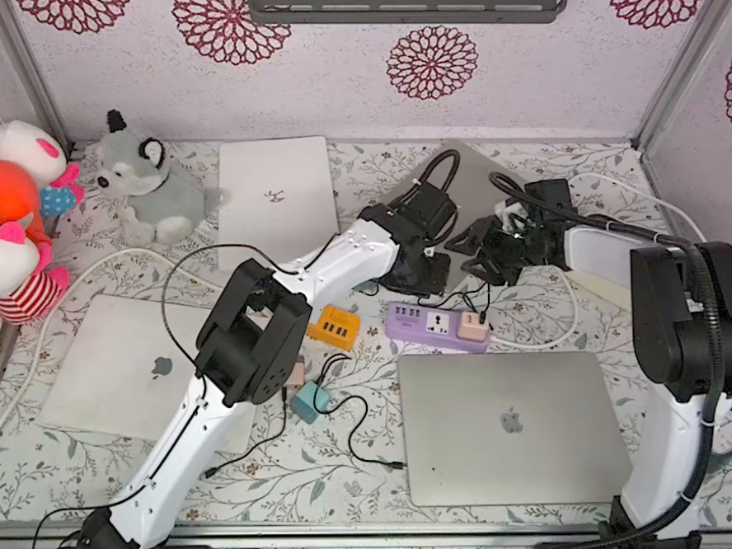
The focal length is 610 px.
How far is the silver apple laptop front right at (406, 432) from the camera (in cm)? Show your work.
Physical size ≈ 21.6 cm
Endpoints: (397, 355), (415, 508)
Apparent size = √((415 − 397)² + (508 − 355)²) = 154 px
Distance from the camera = focal length × physical size / apparent size = 610 × 21.6 / 154 = 85.6 cm
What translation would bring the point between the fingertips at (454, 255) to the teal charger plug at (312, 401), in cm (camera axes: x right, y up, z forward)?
-23.5, -19.2, -16.5
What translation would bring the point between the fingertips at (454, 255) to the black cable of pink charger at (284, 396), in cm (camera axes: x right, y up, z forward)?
-27.6, -19.3, -13.7
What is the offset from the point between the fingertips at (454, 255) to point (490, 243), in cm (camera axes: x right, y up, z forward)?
3.5, 2.7, -9.7
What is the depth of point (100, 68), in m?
1.134
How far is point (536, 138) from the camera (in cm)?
127.2
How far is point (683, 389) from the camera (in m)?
0.560
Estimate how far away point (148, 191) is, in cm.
98.1
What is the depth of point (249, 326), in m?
0.660
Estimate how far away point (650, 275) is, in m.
0.569
